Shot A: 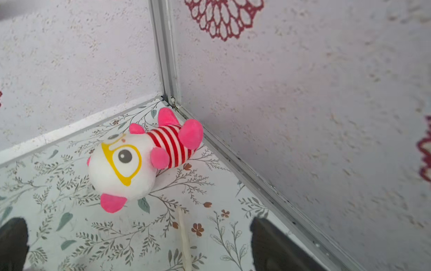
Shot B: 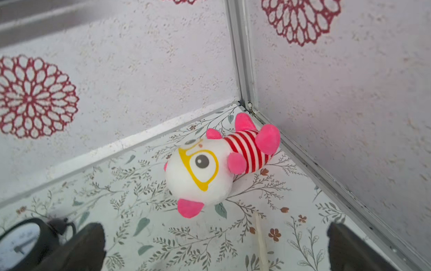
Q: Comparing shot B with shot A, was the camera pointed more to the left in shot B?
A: yes
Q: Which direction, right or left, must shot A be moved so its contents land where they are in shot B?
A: right
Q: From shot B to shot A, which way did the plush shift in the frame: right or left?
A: left
